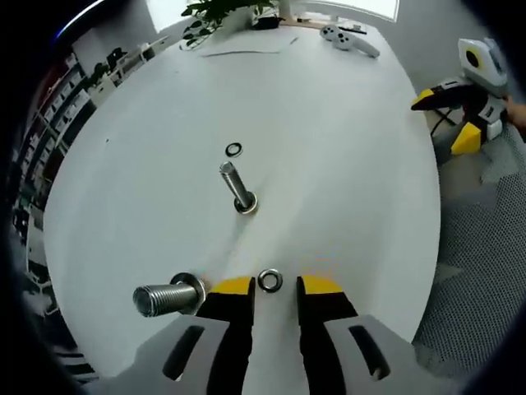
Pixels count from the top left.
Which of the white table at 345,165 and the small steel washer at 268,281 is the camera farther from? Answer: The white table.
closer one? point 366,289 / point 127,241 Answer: Point 366,289.
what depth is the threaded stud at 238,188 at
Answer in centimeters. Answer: About 11.4 cm.
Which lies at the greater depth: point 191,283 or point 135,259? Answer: Point 135,259.
